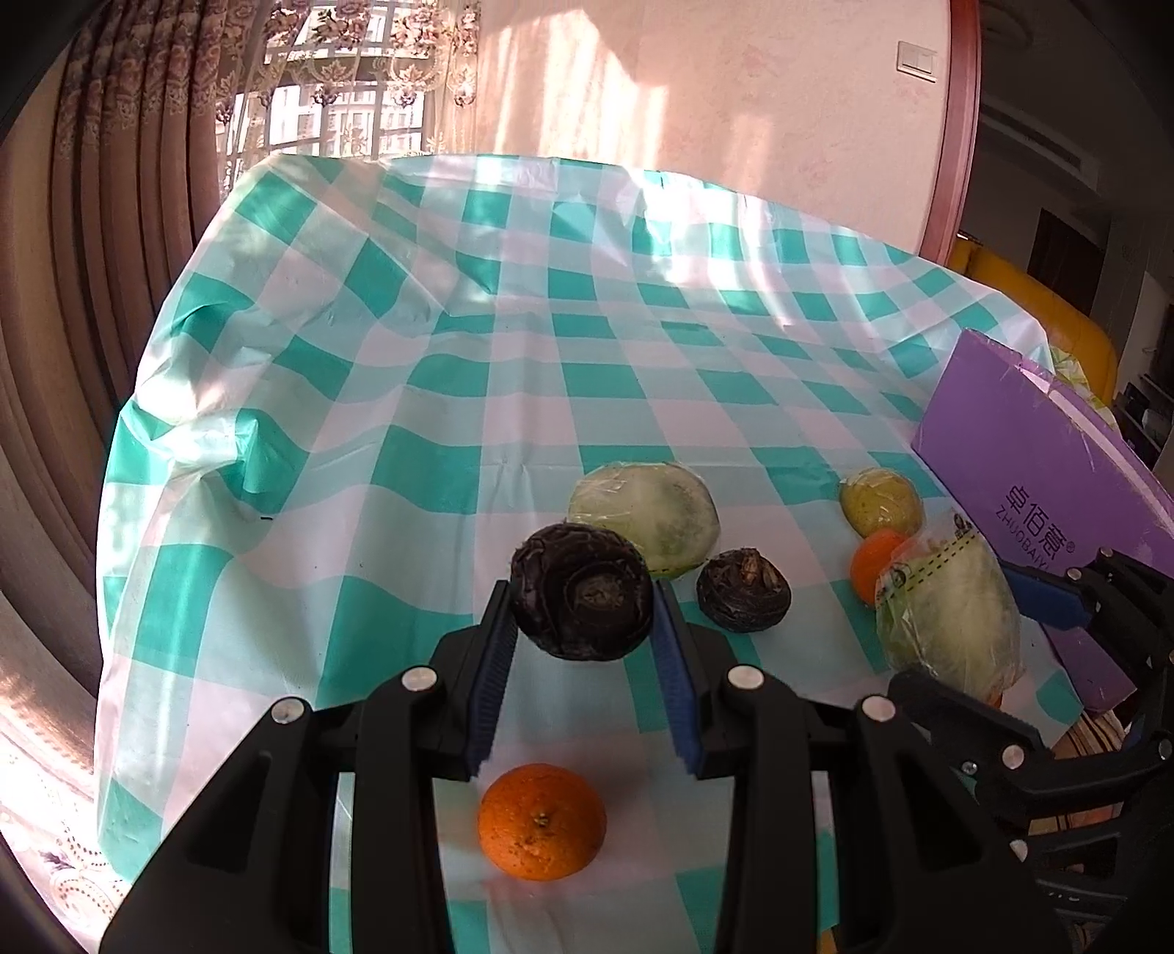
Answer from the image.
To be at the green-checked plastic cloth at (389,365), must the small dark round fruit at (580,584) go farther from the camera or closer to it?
farther
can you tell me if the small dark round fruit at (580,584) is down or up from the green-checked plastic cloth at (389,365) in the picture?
down
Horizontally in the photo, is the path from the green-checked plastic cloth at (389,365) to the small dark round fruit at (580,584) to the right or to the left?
right
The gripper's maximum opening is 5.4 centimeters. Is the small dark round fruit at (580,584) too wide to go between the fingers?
No
